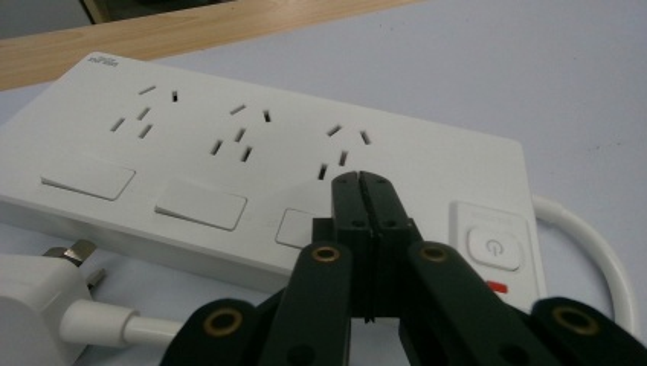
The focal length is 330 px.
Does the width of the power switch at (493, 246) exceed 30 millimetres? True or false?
false
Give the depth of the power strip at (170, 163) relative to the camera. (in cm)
12.7 centimetres
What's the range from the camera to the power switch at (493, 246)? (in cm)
11.3 centimetres
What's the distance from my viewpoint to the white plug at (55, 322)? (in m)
0.090 metres
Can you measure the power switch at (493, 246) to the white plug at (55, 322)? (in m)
0.135 metres
